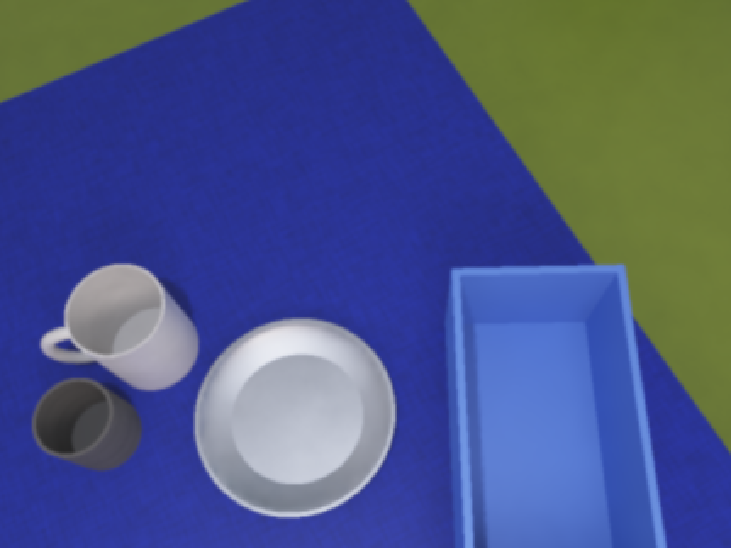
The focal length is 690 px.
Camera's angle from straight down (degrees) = 25
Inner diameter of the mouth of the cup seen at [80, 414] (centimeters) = 6
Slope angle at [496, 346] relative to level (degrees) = 0
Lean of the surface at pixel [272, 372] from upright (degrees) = 90
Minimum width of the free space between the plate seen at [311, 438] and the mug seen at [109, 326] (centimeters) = 2
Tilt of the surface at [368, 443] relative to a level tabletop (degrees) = 22
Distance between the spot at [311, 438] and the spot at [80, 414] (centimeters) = 20
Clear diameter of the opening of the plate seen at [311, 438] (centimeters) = 16
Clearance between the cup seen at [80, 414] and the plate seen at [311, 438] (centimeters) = 5
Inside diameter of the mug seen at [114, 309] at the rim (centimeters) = 7
